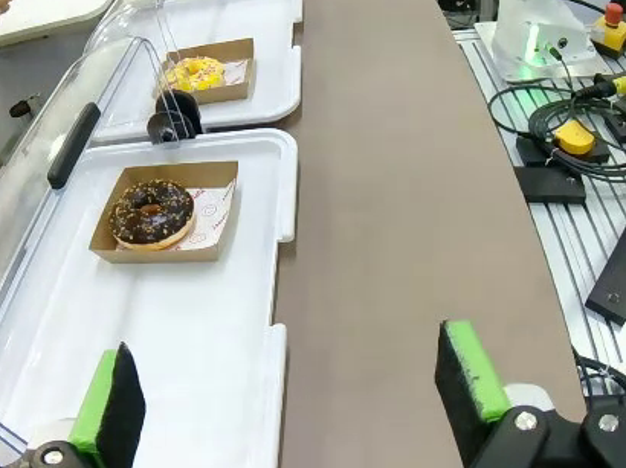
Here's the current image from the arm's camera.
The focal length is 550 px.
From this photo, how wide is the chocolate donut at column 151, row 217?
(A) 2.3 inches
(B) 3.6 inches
(B)
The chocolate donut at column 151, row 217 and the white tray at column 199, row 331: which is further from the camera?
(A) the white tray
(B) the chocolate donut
(B)
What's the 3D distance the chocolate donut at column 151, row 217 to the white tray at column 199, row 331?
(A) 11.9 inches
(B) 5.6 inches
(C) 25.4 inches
(B)
